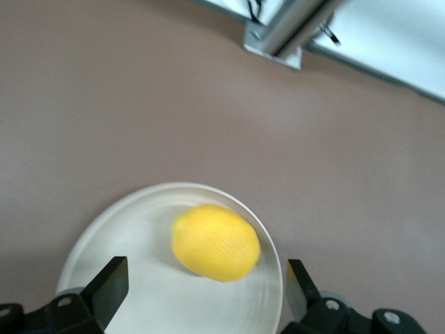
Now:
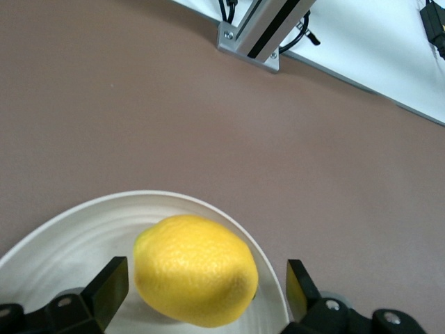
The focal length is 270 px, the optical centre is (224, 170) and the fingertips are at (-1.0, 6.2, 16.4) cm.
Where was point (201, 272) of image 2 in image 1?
[218, 248]
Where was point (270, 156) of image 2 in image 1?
[284, 150]
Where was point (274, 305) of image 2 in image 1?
[273, 270]
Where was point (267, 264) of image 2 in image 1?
[270, 241]
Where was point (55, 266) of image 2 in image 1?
[120, 235]
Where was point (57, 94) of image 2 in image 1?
[112, 101]
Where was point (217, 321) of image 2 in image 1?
[228, 279]
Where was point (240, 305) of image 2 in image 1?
[245, 271]
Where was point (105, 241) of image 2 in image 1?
[152, 217]
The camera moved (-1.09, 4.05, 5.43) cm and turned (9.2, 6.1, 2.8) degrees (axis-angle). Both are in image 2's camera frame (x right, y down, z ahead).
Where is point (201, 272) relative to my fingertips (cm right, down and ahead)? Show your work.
Match in image 1: (218, 248)
Lens distortion: small
With the camera's turn undone = (218, 248) rotated by (-9.2, -6.1, -2.8) degrees = (193, 299)
Disparity in y = 299 - 272 = 27 px
Pixels from centre = 299 - 170 = 129 px
Depth = (focal length × move down - pixels from centre × move ahead) / disparity = (270 × 4.05 - 129 × 5.43) / 27 = (1093.5 - 700.47) / 27 = 393.03 / 27 = 14.6 cm
Right of the camera = (x - centre x) × depth / focal length = (201 - 224) × 14.6 / 270 = -1.2 cm
Down from the camera = (y - centre y) × depth / focal length = (272 - 170) × 14.6 / 270 = 5.5 cm
From the fingertips = (right, down, depth) - fingertips = (-1.2, 5.5, 14.6) - (-1.0, 6.2, 16.4) = (-0.2, -0.7, -1.8) cm
Between the fingers? yes
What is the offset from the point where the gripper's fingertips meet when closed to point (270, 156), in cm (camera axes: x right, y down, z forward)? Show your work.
Match in image 1: (284, 150)
Lens distortion: small
With the camera's turn undone = (284, 150) rotated by (-9.2, -6.1, -2.8) degrees = (254, 191)
Disparity in y = 191 - 156 = 35 px
Pixels from centre = 191 - 170 = 21 px
Depth = (focal length × move down - pixels from centre × move ahead) / disparity = (270 × 4.05 - 21 × 5.43) / 35 = (1093.5 - 114.03) / 35 = 979.47 / 35 = 28.0 cm
Right of the camera = (x - centre x) × depth / focal length = (270 - 224) × 28.0 / 270 = 4.8 cm
Down from the camera = (y - centre y) × depth / focal length = (156 - 170) × 28.0 / 270 = -1.5 cm
From the fingertips = (right, down, depth) - fingertips = (4.8, -1.5, 28.0) - (-1.0, 6.2, 16.4) = (5.8, -7.7, 11.6) cm
Between the fingers? no
